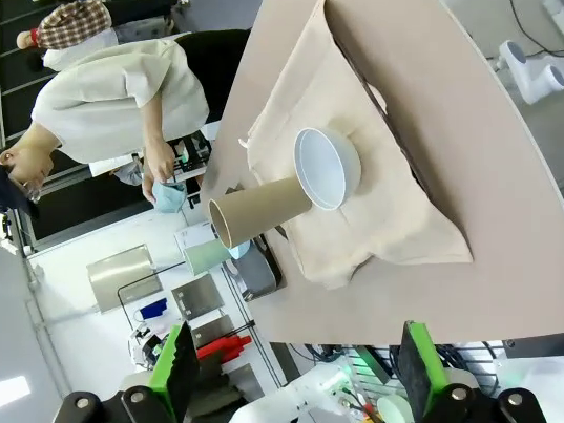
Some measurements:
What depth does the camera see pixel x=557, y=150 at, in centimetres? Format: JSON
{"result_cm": 95.4}
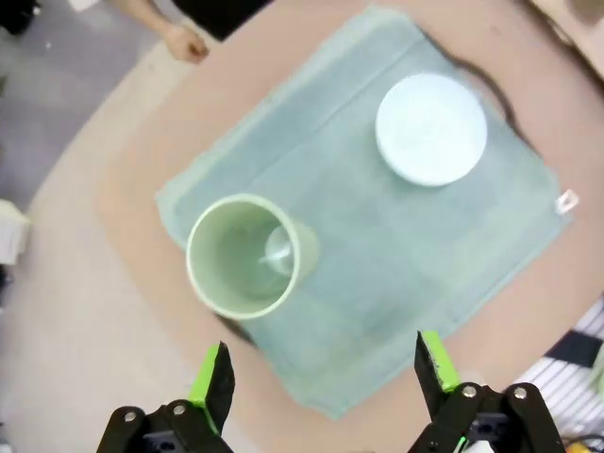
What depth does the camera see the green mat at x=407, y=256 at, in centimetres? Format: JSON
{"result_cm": 36.7}
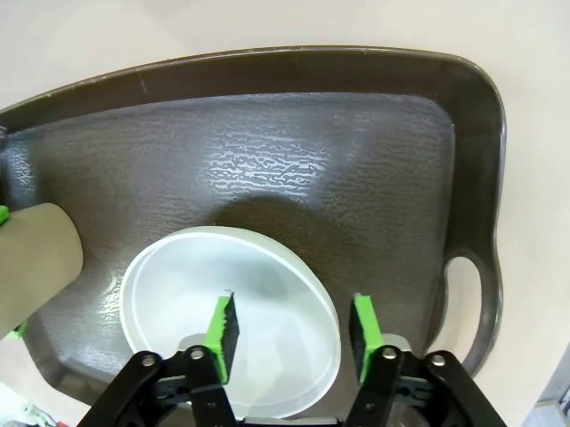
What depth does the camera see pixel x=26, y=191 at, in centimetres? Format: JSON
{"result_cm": 21.1}
